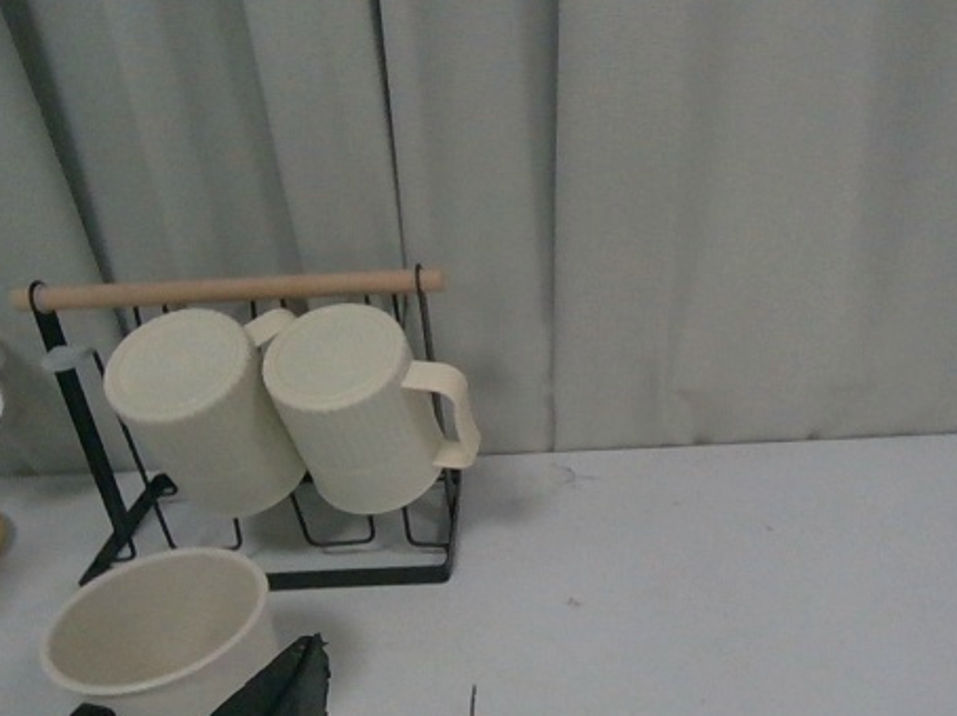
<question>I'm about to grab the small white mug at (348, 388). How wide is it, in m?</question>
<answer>0.086 m.</answer>
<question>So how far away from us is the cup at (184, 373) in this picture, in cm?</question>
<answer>42.0 cm.</answer>
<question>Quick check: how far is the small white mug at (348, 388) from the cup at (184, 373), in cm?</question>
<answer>8.4 cm.</answer>
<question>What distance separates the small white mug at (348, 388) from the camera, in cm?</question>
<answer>41.7 cm.</answer>
